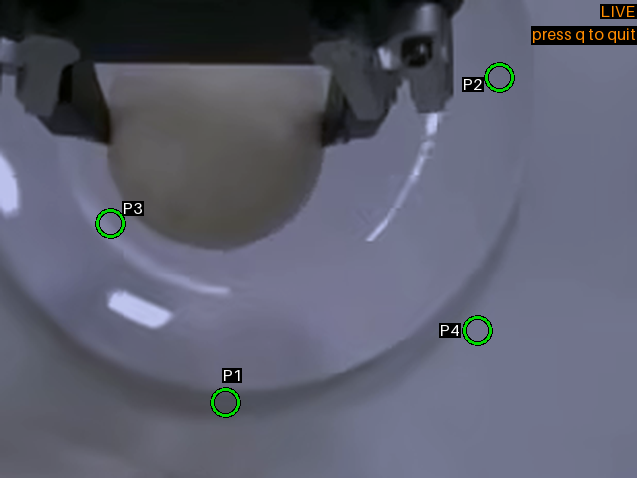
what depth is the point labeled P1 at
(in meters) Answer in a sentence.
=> Seen from the camera, the point labeled P1 lies at a depth of 0.381 meters.
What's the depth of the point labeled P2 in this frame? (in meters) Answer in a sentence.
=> The distance from the camera to the point labeled P2 comes out to 0.372 meters.
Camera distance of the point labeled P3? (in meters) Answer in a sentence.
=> Measured from the camera, the point labeled P3 is 0.385 meters away.
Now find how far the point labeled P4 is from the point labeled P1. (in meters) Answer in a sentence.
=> Between the point labeled P1 and the point labeled P4, the distance is 0.145 meters.
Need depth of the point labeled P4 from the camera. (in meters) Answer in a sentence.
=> The z-distance from the camera to the point labeled P4 is 0.382 meters.
